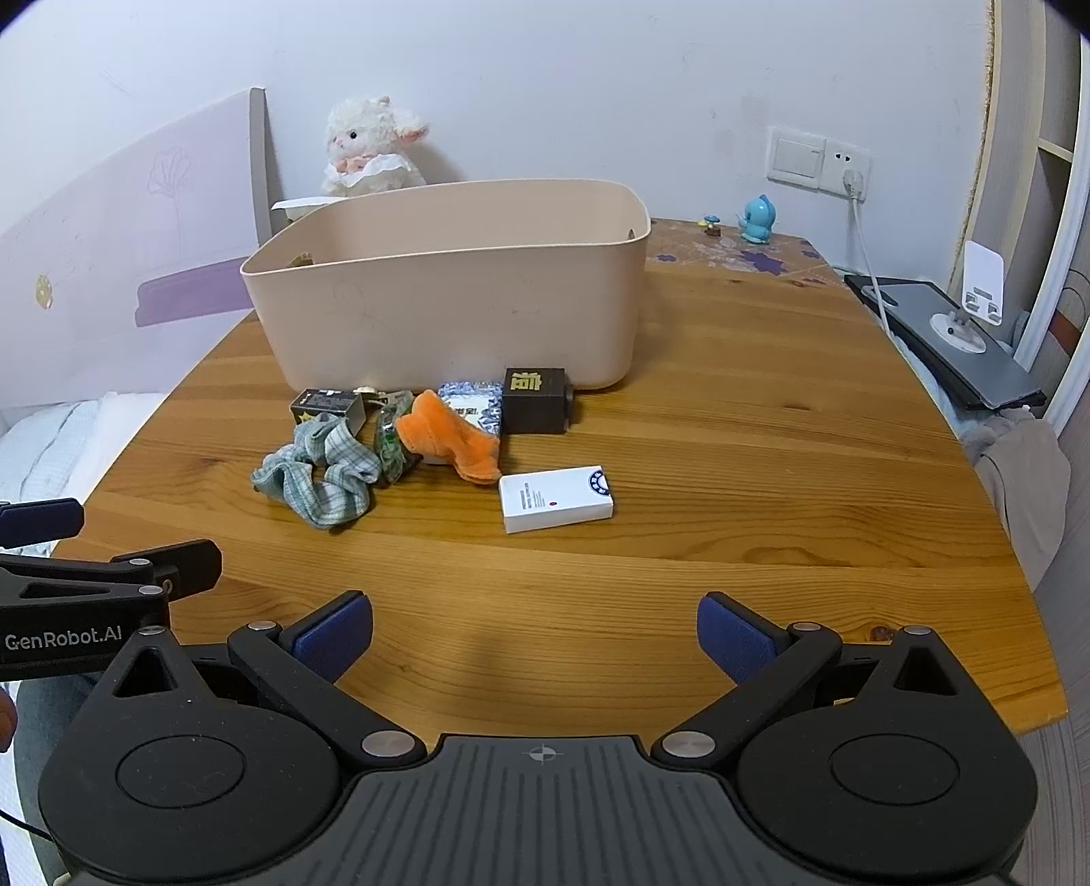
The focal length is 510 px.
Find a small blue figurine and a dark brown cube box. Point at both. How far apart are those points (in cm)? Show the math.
Small blue figurine: at (758, 219), depth ≈ 59.7 cm
Dark brown cube box: at (535, 395), depth ≈ 31.5 cm
Offset across the image ≈ 43.1 cm
Depth offset = 59.7 - 31.5 = 28.2 cm
Distance = sqrt(offset across the image^2 + depth offset^2) = sqrt(43.1^2 + 28.2^2) = 51.5 cm
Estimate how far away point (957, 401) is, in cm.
47.1
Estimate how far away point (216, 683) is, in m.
0.074
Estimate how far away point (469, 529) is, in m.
0.281
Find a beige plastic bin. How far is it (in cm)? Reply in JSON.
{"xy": [426, 287], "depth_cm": 28.9}
